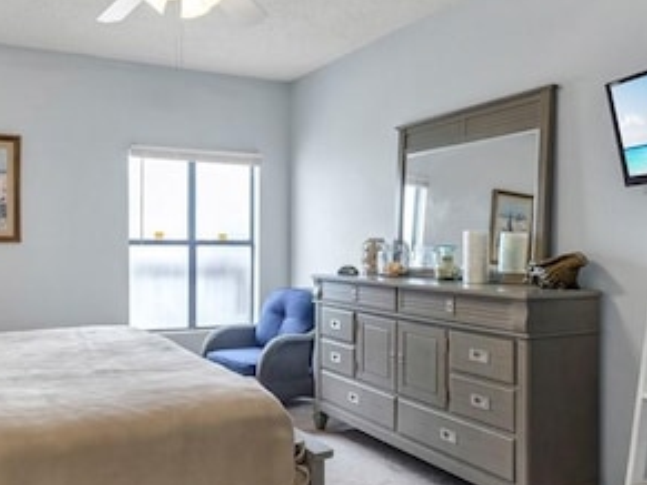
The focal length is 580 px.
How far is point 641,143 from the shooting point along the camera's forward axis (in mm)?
2782

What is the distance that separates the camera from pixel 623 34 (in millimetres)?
2984

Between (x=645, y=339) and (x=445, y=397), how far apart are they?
0.92 m

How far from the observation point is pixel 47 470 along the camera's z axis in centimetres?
164

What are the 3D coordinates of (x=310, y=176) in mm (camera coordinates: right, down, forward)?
(-167, -582, 5205)

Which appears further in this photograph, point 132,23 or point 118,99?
point 118,99

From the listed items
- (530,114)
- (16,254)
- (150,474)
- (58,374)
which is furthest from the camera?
(16,254)

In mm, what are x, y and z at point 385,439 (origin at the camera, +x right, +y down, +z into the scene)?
(320, 1134, 3449)

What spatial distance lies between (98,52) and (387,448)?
3.55 meters

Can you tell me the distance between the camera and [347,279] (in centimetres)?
375

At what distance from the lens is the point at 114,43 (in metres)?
4.11

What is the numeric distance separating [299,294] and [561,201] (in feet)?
6.87

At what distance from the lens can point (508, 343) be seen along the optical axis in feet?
9.25

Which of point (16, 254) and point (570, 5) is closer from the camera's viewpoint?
point (570, 5)

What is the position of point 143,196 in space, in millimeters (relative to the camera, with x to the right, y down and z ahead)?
(-1582, -394, 4802)

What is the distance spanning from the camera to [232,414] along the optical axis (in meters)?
2.03

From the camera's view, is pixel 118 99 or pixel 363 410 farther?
pixel 118 99

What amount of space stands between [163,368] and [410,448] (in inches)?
59.6

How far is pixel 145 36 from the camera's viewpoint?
13.2 ft

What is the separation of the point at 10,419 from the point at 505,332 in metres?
2.13

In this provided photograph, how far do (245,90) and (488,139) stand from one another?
8.02ft

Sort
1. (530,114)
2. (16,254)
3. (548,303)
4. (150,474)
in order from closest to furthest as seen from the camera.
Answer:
(150,474), (548,303), (530,114), (16,254)

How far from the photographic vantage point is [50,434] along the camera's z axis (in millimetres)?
1677
